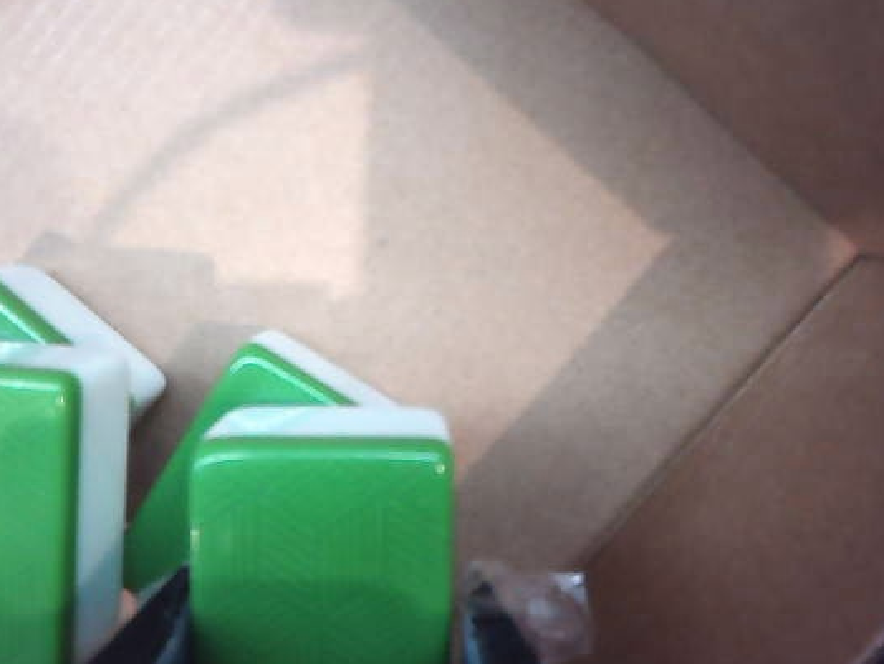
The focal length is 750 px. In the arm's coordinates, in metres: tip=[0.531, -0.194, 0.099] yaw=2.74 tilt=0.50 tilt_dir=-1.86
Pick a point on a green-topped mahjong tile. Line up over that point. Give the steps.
Green-topped mahjong tile: at (325, 547)
Spot straight below the gripper: (329, 599)
Offset right in the image ≈ 0.001 m
Offset up in the image ≈ 0.009 m
Image right, in the arm's axes = (cos(yaw), sin(yaw)) = (cos(2.74), sin(2.74)) = (-0.920, 0.391)
Image up, in the arm's axes = (-sin(yaw), cos(yaw)) = (-0.391, -0.920)
Move = offset right * image right + offset up * image up = 0.001 * (-0.920, 0.391) + 0.009 * (-0.391, -0.920) = (-0.004, -0.008) m
New position = tip + move = (0.531, -0.194) + (-0.004, -0.008) = (0.527, -0.202) m
Length of the move = sqrt((-0.004)^2 + (-0.008)^2) = 0.009 m
Lined up before the move (within 0.02 m)? 0.009 < 0.02, so yes
